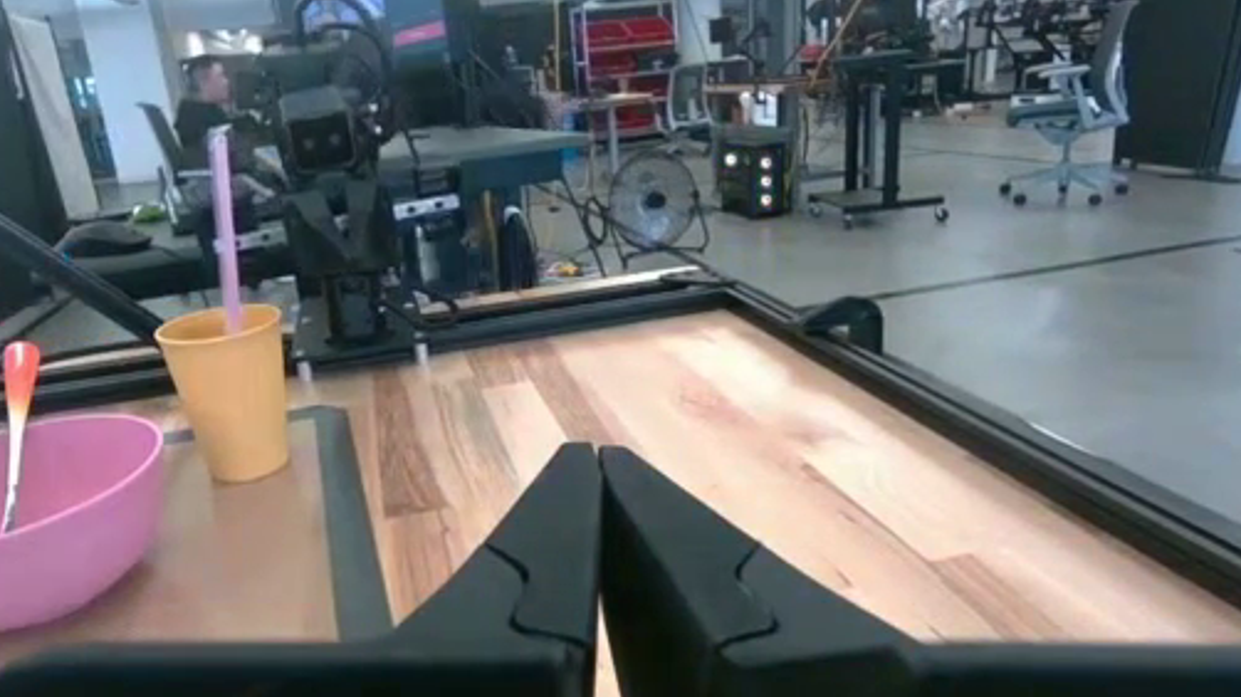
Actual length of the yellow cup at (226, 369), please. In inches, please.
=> Looks like 5 inches.
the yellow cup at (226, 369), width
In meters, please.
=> About 0.06 meters, judging by the image.
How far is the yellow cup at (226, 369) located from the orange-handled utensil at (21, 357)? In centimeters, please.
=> Around 12 centimeters, point to point.
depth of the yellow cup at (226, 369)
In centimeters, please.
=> It's roughly 50 centimeters from the lens.
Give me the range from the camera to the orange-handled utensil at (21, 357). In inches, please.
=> It's about 19 inches away.
